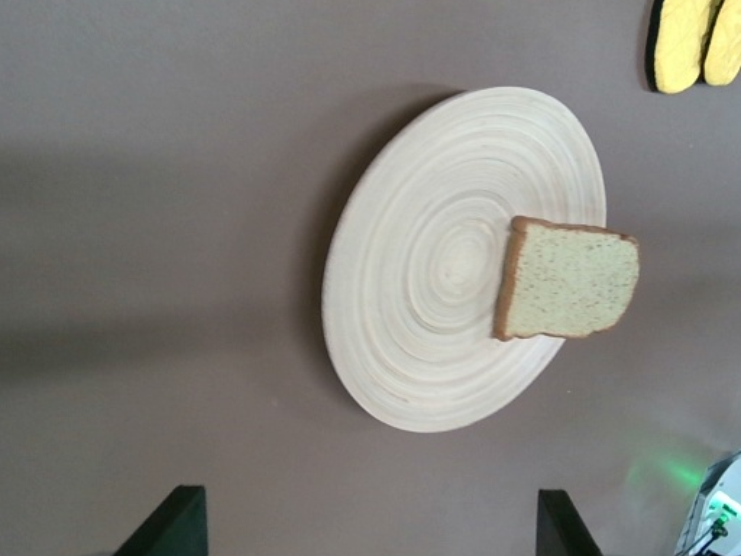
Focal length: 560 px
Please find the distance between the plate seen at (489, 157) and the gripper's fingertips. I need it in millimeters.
~343 mm
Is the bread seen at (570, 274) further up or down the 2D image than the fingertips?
up
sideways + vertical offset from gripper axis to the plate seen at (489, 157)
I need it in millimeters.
right: 75 mm; up: 141 mm
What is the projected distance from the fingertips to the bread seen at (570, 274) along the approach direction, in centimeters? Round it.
~36 cm
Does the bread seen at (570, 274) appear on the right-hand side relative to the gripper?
yep
